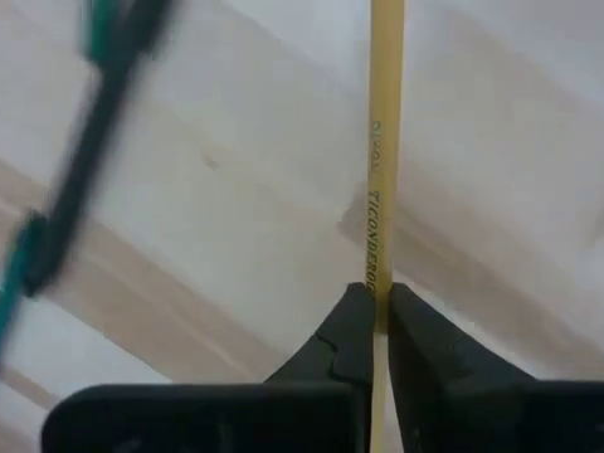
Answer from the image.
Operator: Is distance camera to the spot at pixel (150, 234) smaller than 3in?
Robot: nope
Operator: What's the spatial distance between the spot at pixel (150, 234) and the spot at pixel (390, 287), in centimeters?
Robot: ~10.1cm
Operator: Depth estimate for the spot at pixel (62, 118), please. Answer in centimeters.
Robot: The camera is 15.9cm from the spot at pixel (62, 118).
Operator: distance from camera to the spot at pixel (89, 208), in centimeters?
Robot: Roughly 16.3cm.
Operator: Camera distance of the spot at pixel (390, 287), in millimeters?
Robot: I'd estimate 101mm.
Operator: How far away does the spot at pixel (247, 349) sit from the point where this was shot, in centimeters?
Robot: I'd say 16.4cm.
